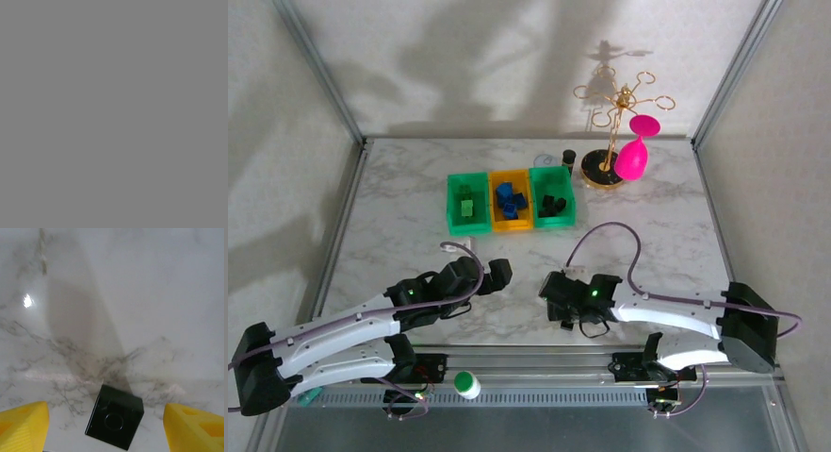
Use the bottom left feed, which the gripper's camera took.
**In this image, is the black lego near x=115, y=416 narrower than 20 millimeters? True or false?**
False

